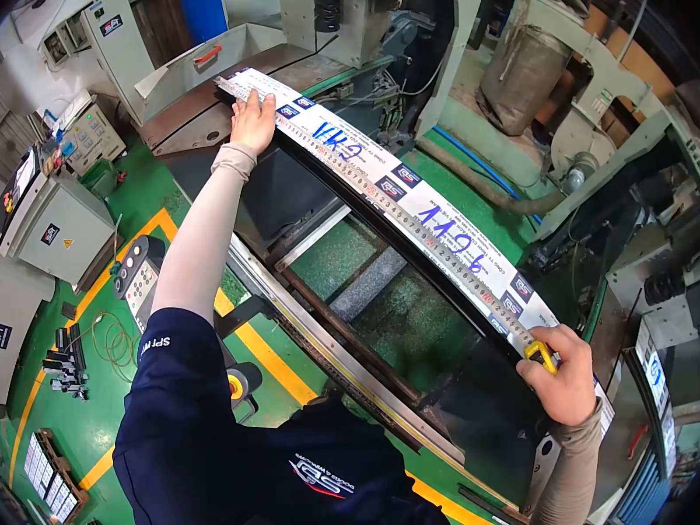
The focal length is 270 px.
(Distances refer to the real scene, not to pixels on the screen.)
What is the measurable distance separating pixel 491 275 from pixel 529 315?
0.297 feet

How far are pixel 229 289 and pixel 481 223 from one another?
1840 mm

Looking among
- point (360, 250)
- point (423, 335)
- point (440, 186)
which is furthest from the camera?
point (440, 186)

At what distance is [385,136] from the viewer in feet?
3.72

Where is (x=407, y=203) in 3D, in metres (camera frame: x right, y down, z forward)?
(0.084, -0.085, 0.378)

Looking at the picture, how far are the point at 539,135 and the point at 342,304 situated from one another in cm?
235.8

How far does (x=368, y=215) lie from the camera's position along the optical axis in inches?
14.75

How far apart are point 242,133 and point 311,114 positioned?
0.462 ft

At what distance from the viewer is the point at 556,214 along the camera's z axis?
1101 mm

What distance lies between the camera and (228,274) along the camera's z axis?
1.58 m

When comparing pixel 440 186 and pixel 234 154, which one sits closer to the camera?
pixel 234 154

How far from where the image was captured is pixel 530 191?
6.623ft

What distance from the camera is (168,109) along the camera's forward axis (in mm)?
540

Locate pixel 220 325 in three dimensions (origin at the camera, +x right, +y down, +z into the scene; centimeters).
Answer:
(-40.9, 20.2, 77.0)

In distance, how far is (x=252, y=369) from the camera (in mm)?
558

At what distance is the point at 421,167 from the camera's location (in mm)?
1987

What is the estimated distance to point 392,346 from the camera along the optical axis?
4.889ft

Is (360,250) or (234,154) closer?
(234,154)

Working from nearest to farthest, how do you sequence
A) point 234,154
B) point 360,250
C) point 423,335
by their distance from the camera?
point 234,154 < point 423,335 < point 360,250

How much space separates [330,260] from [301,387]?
787 millimetres

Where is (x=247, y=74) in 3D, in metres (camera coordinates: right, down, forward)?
(-0.234, -0.441, 0.484)

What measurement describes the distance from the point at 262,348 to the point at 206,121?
1.30m
